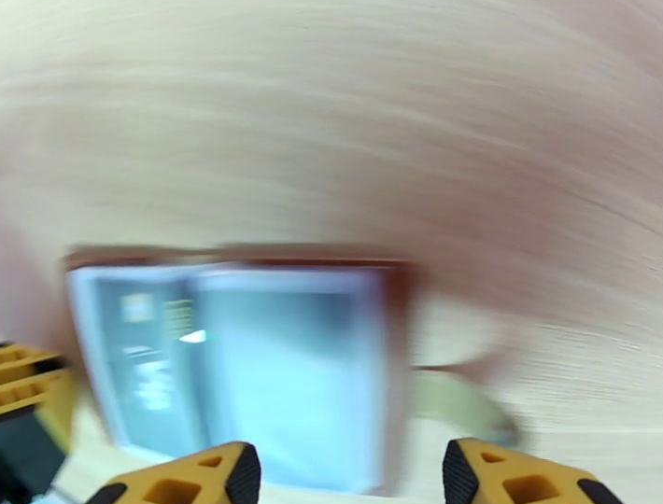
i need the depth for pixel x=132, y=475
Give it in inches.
That's 2.6 in.
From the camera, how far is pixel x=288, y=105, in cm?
Depth: 12.9 cm.
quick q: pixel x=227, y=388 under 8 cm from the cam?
no
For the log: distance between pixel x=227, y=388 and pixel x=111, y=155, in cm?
approx 10.8 cm
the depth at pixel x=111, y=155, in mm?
About 144 mm.
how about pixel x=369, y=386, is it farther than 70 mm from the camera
yes
